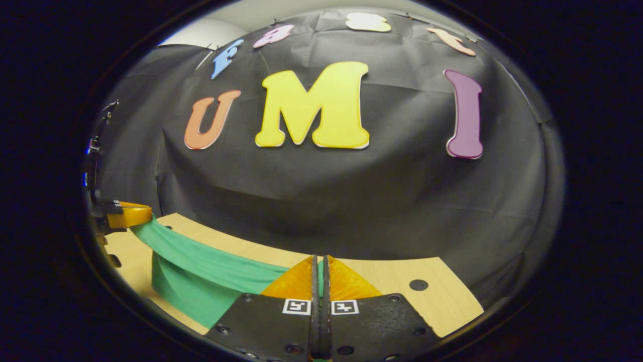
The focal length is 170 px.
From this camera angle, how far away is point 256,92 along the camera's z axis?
17.74 inches

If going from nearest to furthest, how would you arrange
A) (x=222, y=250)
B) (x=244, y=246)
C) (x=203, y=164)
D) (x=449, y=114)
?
(x=449, y=114) < (x=222, y=250) < (x=244, y=246) < (x=203, y=164)

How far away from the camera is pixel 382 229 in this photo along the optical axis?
16.49 inches

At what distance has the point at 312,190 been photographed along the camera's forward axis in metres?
0.430

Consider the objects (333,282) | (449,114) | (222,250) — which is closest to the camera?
(333,282)

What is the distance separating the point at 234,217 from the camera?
519 millimetres

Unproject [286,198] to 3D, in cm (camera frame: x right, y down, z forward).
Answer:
(-10.8, 4.2, 45.4)

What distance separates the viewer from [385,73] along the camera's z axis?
0.320 m

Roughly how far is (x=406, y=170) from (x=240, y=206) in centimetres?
52.7

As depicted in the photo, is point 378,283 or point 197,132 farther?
point 197,132

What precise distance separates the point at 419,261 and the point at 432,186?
0.909ft

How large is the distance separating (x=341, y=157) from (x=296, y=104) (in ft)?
0.740

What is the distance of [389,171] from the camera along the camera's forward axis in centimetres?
37.1

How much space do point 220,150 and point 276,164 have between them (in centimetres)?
24.7

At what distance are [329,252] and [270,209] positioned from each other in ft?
0.797

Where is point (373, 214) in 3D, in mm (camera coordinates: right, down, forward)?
(136, 87, 414)

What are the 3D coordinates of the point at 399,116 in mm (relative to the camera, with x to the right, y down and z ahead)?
(185, -193, 329)

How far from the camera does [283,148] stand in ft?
1.432

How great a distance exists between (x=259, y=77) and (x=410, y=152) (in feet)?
1.956

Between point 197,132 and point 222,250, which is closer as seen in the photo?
point 222,250

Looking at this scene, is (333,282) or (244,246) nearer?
(333,282)

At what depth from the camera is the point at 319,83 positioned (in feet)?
1.246

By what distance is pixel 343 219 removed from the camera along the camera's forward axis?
43.6cm
